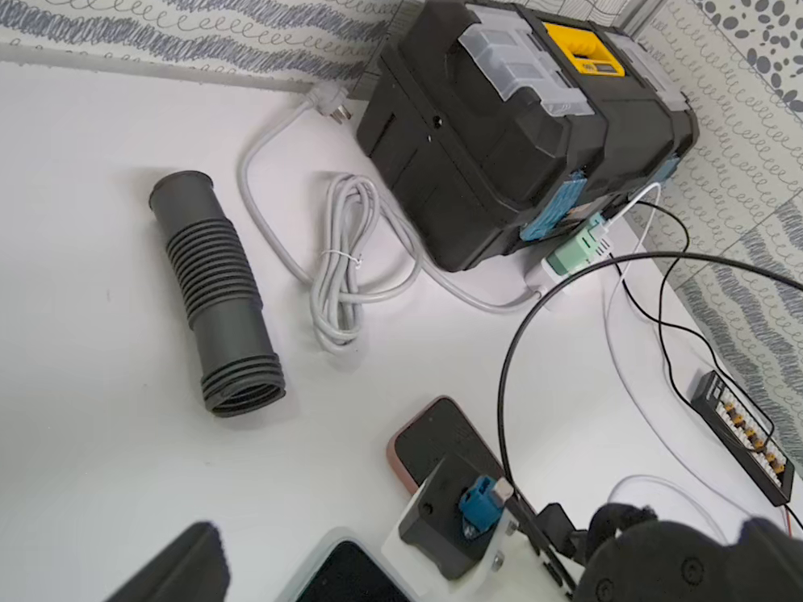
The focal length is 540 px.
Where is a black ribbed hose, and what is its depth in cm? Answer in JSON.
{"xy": [240, 384], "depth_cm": 32.6}
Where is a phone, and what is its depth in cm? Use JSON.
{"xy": [439, 434], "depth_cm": 41.7}
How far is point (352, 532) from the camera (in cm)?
35.1
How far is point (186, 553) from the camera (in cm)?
8.5
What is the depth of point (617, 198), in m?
0.658
